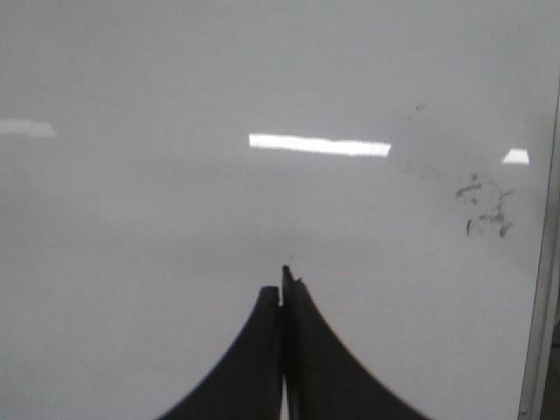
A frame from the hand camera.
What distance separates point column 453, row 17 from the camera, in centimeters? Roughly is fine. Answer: approx. 37 centimeters
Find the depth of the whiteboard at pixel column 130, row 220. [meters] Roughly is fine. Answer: approx. 0.40 meters
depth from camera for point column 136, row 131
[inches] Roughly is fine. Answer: approx. 15 inches
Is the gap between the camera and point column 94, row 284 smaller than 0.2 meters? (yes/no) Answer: no
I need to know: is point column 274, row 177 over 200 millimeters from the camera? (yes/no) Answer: yes
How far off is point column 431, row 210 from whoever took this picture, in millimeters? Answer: approx. 389 millimeters
